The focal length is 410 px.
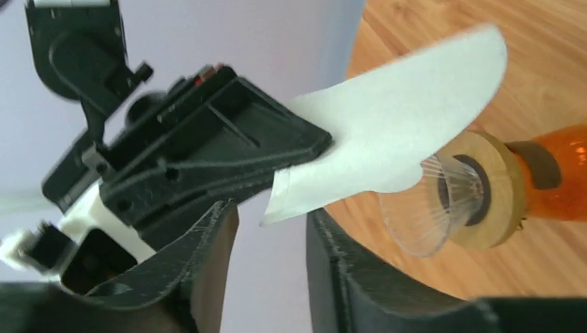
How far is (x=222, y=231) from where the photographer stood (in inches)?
4.92

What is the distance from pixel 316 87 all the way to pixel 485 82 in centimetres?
78.2

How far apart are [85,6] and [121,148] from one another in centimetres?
11.1

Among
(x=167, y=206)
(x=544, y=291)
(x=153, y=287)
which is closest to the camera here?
(x=153, y=287)

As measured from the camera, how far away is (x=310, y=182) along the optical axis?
16.6 centimetres

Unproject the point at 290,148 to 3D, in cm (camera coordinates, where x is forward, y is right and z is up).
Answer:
(17.9, -0.2, 0.8)

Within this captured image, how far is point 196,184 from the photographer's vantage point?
0.666ft

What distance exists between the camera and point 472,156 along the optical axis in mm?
330

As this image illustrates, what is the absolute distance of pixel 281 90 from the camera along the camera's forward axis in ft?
2.98

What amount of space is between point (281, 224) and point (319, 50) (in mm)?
413

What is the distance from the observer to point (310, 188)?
6.43 inches

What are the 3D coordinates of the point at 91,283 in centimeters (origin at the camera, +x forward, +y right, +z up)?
(21.9, -11.2, -6.5)

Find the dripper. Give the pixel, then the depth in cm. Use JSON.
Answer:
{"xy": [452, 199], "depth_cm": 33.6}

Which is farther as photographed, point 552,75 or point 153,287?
point 552,75

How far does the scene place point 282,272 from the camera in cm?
88.7

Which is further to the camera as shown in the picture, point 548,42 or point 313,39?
point 313,39

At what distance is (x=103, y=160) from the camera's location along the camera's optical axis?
212 millimetres

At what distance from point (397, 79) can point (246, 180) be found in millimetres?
84
